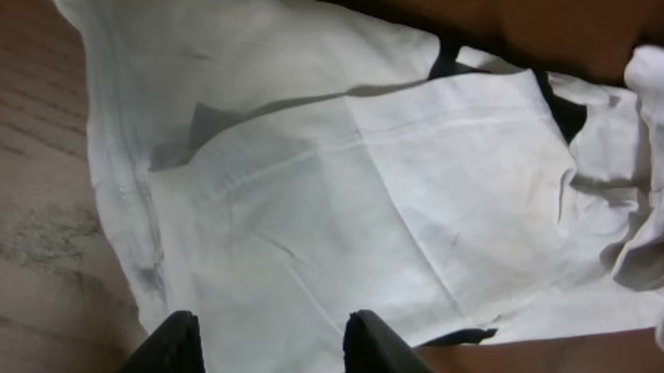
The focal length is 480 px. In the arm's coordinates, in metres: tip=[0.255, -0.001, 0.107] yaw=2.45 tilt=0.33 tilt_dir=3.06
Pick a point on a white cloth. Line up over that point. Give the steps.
White cloth: at (324, 187)
Spot straight below the gripper: (206, 193)
Error right in the picture ≈ 0.047 m
Error up in the picture ≈ -0.002 m
Picture right, in the arm's axes = (cos(yaw), sin(yaw)) = (cos(2.45), sin(2.45)) = (-0.770, 0.638)
Picture up, in the arm's axes = (-sin(yaw), cos(yaw)) = (-0.638, -0.770)
Move = error right × picture right + error up × picture up = 0.047 × (-0.770, 0.638) + (-0.002) × (-0.638, -0.770) = (-0.035, 0.032) m
Goal = tip + move = (0.255, -0.001) + (-0.035, 0.032) = (0.220, 0.031) m
Length of the move = √((-0.035)² + 0.032²) = 0.047 m
Already lined up (within 0.02 m)? 0.047 ≥ 0.02, so no
